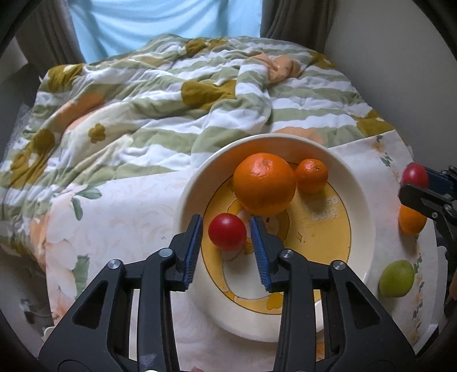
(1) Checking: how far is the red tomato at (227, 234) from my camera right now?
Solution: approximately 5.3 in
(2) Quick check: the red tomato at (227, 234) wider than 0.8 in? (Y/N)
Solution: Y
